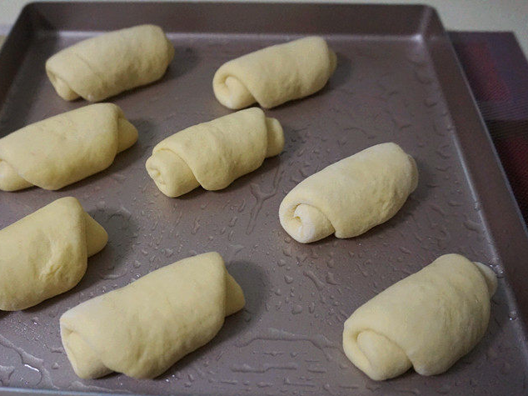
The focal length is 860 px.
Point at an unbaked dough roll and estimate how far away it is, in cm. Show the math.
Location: (151, 318)
Edges: (68, 357), (235, 282)
Size in the image = sqrt((235 - 68)^2 + (357 - 282)^2) = 183 px
Actual size ≈ 8.8 cm
Distance from the camera = focal length * actual size / size in the image = 860 * 8.8 / 183 = 41.4 cm
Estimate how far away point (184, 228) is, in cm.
48.6
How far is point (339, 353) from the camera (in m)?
0.428
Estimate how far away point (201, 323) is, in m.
0.416
